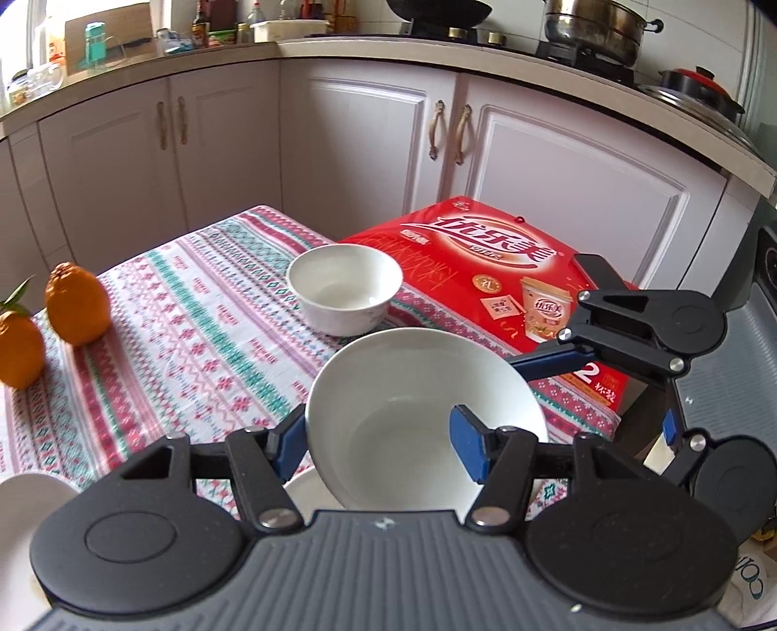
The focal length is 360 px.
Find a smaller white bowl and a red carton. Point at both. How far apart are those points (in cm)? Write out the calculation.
Smaller white bowl: pixel (344, 286), depth ~ 38.6 cm
Red carton: pixel (473, 257), depth ~ 50.8 cm
Difference across the image ~ 18.1 cm
Depth difference = 50.8 - 38.6 = 12.2 cm
Straight-line distance = sqrt(difference across the image**2 + depth difference**2) = sqrt(18.1**2 + 12.2**2) = 21.8 cm
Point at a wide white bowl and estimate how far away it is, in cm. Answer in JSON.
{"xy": [381, 402], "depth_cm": 18.4}
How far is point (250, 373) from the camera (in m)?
0.31
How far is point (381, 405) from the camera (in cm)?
18.4
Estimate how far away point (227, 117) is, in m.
0.88
